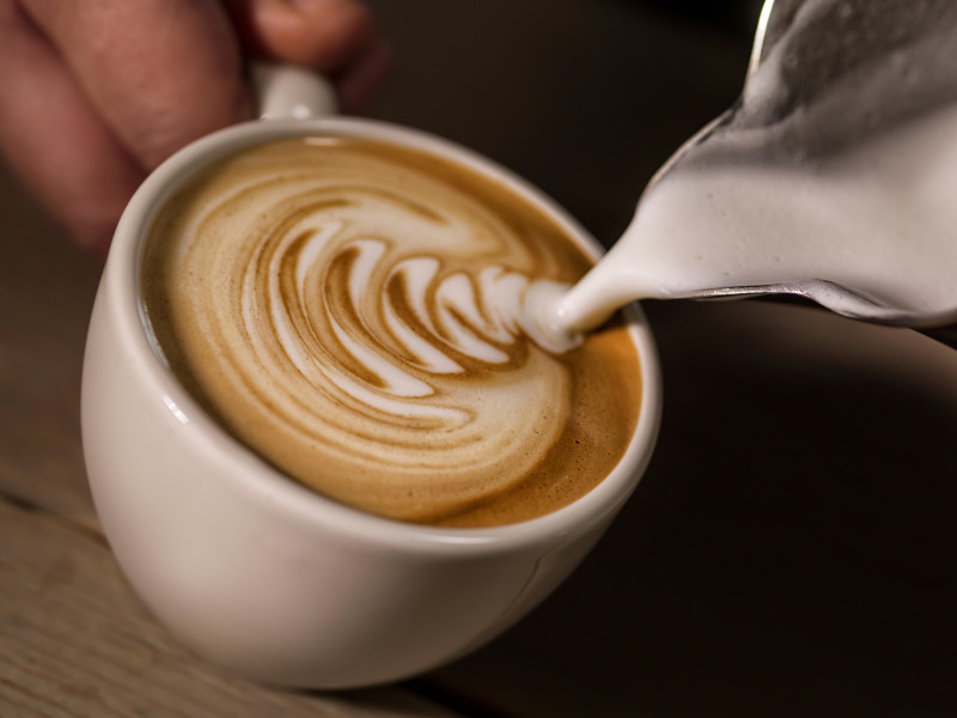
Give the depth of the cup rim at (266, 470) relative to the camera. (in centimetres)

Its depth is about 20.8 cm.

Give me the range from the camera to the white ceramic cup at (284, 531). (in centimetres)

I'd say 20.9 cm.

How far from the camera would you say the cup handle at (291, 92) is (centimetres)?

30.3 cm.

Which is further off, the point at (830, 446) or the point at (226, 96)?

Looks like the point at (830, 446).

